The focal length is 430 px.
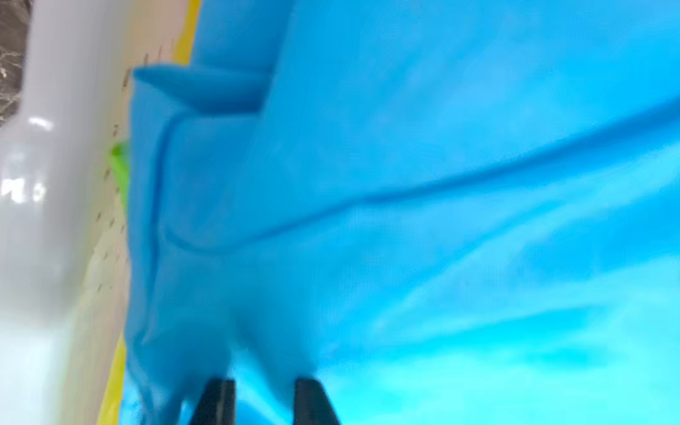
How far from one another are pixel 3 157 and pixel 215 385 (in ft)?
0.189

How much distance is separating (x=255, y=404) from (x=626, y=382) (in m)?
0.100

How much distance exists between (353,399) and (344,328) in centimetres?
1.8

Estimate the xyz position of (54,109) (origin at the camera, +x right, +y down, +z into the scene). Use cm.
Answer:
(-4.8, -1.6, 6.4)

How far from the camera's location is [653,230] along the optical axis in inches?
4.46

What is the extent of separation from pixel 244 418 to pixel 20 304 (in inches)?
2.07

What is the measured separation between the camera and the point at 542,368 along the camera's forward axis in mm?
126

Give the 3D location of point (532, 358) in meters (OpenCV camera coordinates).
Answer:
(0.046, 0.033, 0.123)

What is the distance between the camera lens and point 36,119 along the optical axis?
0.209ft

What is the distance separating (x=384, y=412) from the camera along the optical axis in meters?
0.117

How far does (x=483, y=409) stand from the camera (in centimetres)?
12.7

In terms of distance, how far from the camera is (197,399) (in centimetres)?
9.5

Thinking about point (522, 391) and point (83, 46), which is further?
point (522, 391)

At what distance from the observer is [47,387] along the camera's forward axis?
0.092 meters

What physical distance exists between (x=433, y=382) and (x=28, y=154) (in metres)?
0.103

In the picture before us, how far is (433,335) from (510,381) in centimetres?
2.7

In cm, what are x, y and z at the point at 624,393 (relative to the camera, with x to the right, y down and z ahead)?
(7.4, 4.4, 13.8)

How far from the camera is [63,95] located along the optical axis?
64 mm

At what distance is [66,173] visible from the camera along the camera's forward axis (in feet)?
0.231
